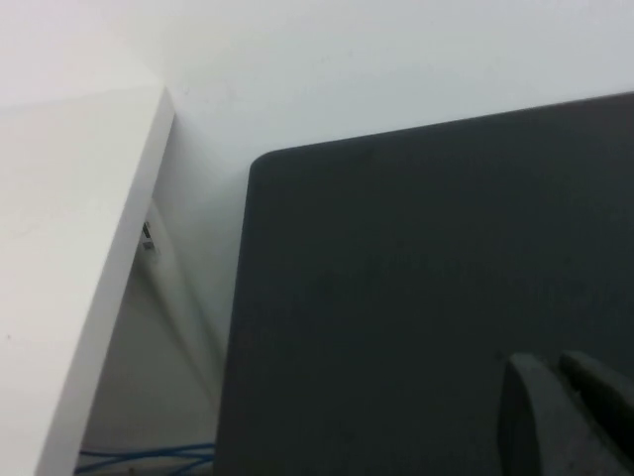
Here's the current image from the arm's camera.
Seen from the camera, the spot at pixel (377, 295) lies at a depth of 0.50m.
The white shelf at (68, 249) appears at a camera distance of 0.52m.
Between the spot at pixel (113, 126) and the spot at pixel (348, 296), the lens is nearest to the spot at pixel (348, 296).
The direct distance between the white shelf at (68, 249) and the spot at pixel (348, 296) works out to 0.24m.
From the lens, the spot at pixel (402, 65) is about 0.64m away.
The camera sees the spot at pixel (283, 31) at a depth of 0.62m.
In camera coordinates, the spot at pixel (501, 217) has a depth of 0.55m.
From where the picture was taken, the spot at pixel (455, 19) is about 0.62m away.
